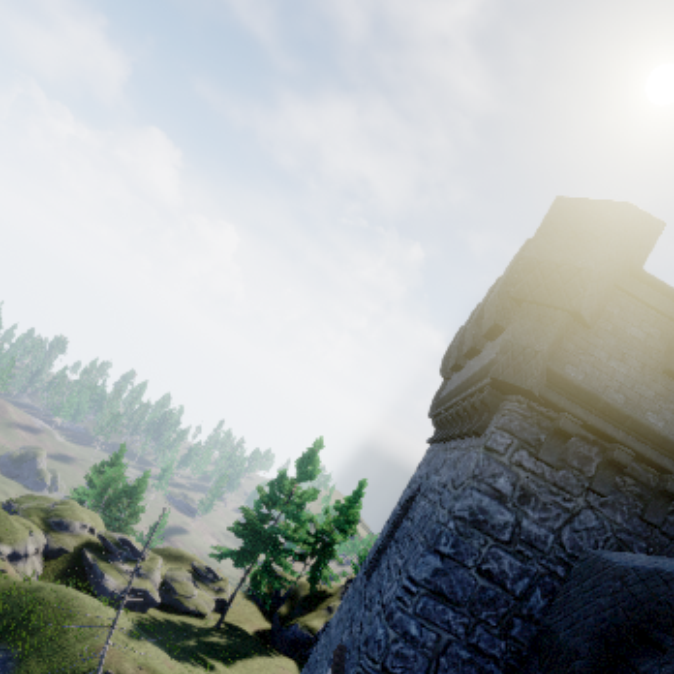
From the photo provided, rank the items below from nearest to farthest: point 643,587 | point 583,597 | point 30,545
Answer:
point 643,587, point 583,597, point 30,545

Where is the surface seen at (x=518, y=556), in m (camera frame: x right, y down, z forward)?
(2.94, 3.56, 9.33)

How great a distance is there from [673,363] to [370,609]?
7.21m

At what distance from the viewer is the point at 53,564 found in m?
33.3

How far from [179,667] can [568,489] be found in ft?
69.1

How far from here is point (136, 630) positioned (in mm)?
24442

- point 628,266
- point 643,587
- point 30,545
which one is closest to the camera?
point 643,587

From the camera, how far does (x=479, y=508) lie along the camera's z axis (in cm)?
952

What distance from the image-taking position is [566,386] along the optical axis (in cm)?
940

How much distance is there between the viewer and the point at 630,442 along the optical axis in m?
9.21

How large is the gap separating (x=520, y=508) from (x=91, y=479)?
220ft

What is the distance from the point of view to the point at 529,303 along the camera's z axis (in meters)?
9.98

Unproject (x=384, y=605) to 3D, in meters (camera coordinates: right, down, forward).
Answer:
(0.86, 4.79, 10.38)

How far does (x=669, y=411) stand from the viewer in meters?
9.22

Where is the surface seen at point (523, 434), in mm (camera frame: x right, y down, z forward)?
(3077, 1622, 9721)

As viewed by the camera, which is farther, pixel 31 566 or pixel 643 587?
pixel 31 566

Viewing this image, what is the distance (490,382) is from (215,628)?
31.2m

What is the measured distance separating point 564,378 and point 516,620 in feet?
13.0

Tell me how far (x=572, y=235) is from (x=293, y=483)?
30.9 meters

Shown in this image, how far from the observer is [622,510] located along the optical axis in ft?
30.8

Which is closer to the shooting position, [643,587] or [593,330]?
[643,587]

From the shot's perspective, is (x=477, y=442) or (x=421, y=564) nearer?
(x=421, y=564)

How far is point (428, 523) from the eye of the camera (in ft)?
35.3
